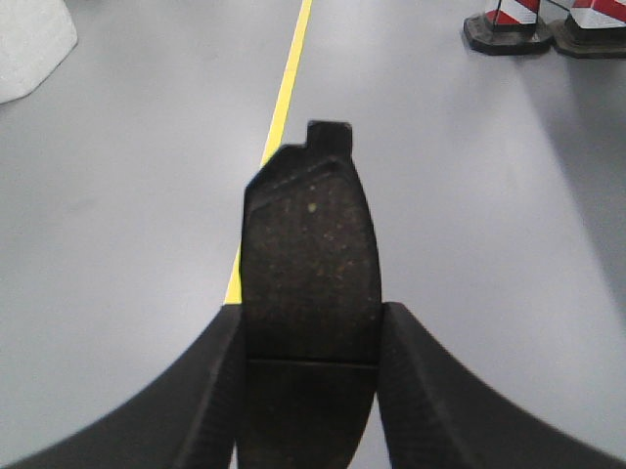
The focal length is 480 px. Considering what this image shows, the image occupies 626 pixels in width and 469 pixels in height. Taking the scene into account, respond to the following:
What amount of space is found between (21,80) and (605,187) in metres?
2.343

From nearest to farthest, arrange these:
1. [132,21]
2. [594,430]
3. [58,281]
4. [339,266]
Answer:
[339,266] → [594,430] → [58,281] → [132,21]

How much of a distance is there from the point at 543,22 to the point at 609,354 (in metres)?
1.735

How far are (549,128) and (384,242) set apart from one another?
859mm

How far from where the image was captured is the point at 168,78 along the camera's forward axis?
88.29 inches

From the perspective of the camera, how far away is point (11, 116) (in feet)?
6.827

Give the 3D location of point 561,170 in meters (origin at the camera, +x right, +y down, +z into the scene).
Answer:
(0.828, -0.165, 1.631)

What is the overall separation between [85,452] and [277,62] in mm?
2366

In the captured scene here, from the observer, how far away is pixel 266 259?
0.121 meters

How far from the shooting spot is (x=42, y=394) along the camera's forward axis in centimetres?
114.1

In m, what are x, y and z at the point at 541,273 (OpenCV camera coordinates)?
(0.617, 0.146, 1.324)

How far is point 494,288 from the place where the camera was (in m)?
1.295

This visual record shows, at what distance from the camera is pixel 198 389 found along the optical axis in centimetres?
8.7

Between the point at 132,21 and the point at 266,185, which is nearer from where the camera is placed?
the point at 266,185

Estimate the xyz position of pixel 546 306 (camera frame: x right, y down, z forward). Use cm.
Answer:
(59.4, 22.3, 125.0)

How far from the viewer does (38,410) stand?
3.649 ft

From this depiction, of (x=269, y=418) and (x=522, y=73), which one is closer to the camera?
(x=269, y=418)

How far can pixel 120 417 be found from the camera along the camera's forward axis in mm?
78

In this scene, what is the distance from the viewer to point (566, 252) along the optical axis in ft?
4.506

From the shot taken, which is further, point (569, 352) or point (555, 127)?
point (555, 127)

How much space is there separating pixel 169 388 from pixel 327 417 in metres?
0.051

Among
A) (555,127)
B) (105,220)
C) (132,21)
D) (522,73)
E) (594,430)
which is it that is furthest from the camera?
(132,21)

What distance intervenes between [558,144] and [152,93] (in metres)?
1.660
